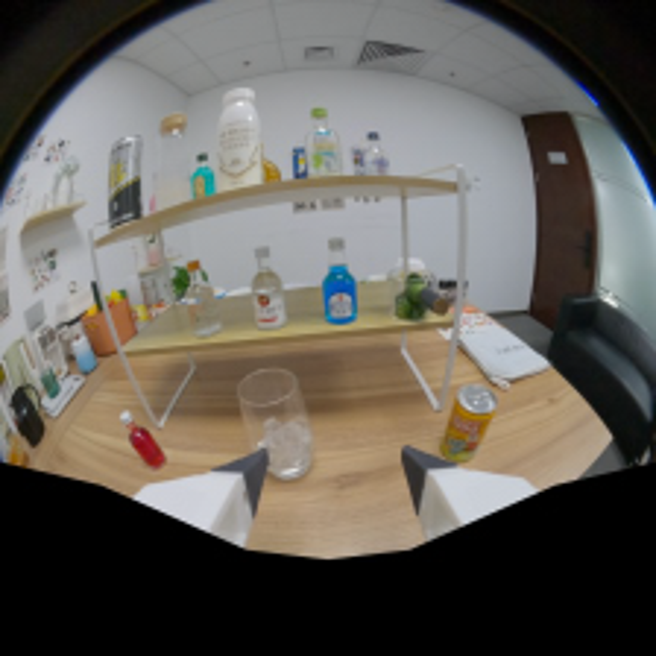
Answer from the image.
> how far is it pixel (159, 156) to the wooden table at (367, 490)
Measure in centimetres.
Around 47.8 cm
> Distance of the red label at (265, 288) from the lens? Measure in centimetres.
Around 28.3 cm
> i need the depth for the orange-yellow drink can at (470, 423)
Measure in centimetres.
Around 24.1 cm
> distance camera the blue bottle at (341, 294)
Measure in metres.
Around 0.289 m
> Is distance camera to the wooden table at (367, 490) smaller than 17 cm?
No
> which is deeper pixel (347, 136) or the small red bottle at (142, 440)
Pixel (347, 136)
